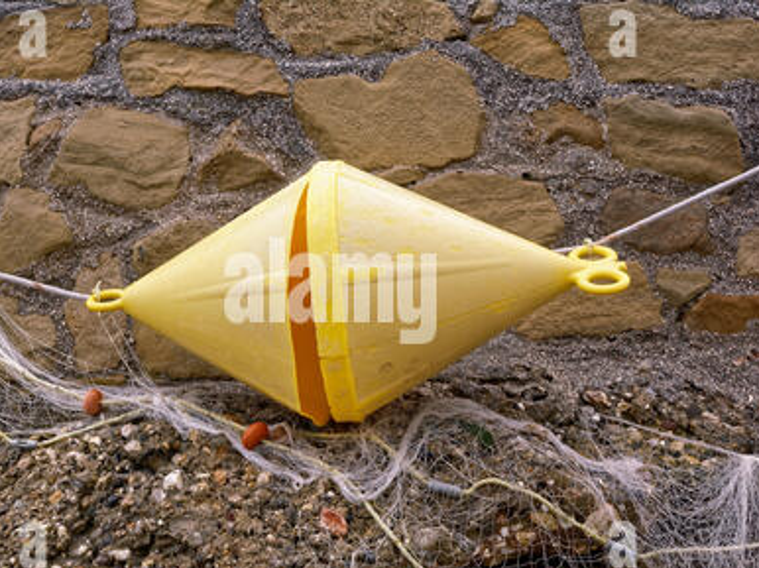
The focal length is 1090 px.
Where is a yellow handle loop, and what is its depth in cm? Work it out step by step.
Pixel: (600, 270)
Edges: (573, 250), (626, 287)
Span in pixels = √((626 - 573)² + (287 - 250)²) = 65 px
Real span ≈ 8.6 cm
Depth = focal length × real span / span in pixels = 1090 × 8.6 / 65 = 144.2 cm
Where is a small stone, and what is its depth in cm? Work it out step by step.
Pixel: (394, 114)
Edges: (297, 116), (482, 113)
Span in pixels = √((482 - 297)² + (116 - 113)²) = 185 px
Real span ≈ 30.5 cm
Depth = focal length × real span / span in pixels = 1090 × 30.5 / 185 = 179.7 cm
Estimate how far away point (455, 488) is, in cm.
147.4
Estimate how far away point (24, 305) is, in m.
1.82
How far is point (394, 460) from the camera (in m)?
1.53
